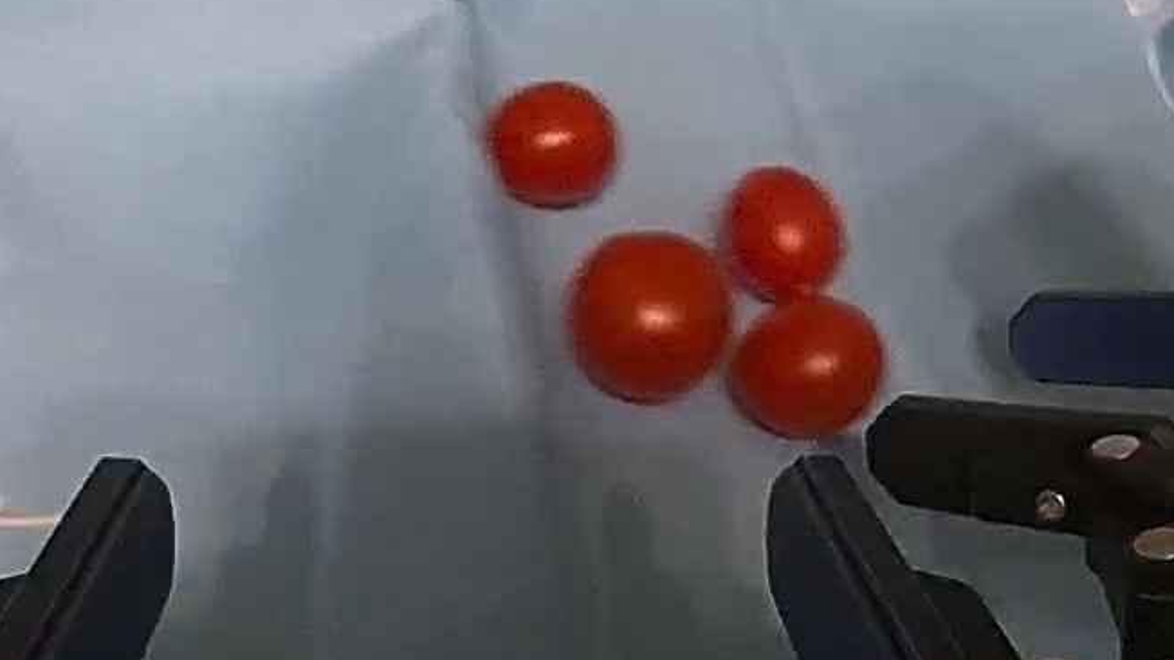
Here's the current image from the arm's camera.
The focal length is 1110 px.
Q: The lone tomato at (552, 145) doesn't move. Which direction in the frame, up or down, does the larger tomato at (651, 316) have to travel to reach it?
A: Up.
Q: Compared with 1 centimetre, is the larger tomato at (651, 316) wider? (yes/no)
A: Yes.
